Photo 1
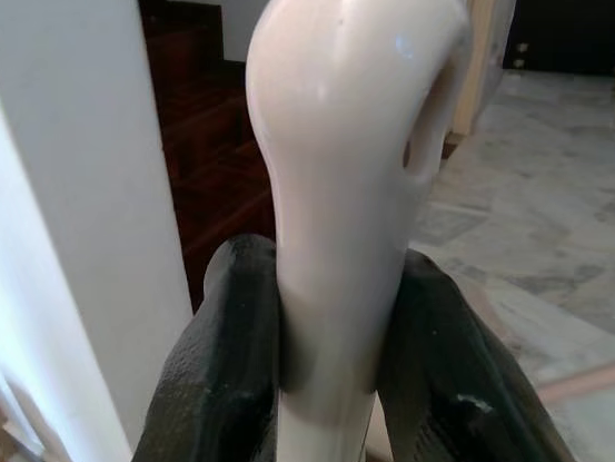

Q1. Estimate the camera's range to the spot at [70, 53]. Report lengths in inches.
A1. Somewhere near 13.8 inches.

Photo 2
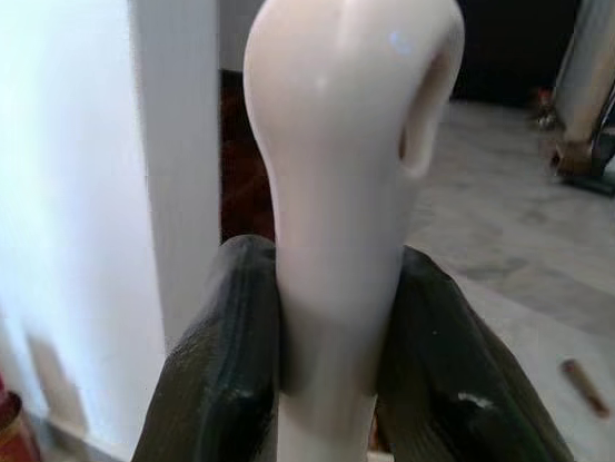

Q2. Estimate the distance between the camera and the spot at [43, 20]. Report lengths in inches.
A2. Around 16.9 inches.

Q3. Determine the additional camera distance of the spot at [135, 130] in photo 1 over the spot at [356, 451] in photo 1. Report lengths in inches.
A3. That's about 12.8 inches.

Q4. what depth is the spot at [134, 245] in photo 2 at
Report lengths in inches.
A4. The camera is 20.7 inches from the spot at [134, 245] in photo 2.

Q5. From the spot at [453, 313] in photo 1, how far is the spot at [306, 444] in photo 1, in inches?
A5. Somewhere around 1.8 inches.

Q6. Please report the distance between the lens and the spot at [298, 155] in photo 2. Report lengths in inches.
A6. That's 2.4 inches.

